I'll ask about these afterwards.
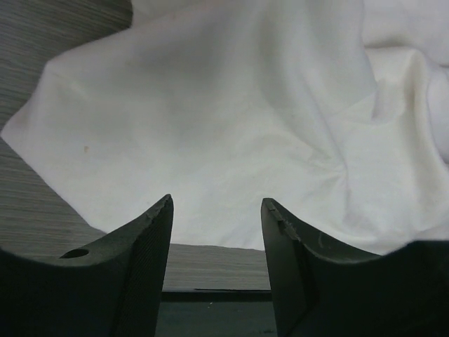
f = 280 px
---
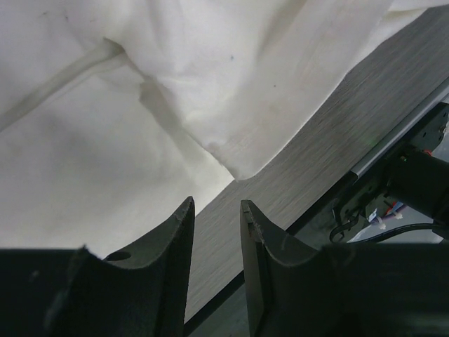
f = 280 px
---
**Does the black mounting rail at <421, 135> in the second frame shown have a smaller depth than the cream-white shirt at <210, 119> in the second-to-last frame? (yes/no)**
no

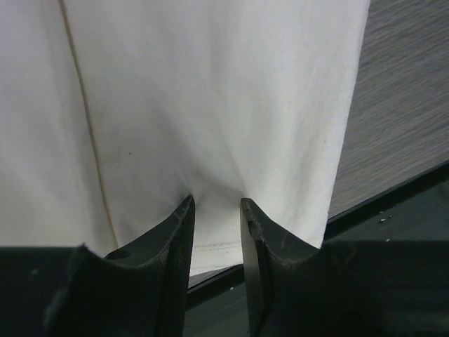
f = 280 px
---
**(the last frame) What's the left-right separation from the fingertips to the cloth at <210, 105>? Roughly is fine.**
3 millimetres to the left

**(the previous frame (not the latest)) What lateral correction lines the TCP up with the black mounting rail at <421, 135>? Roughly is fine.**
241 millimetres to the right

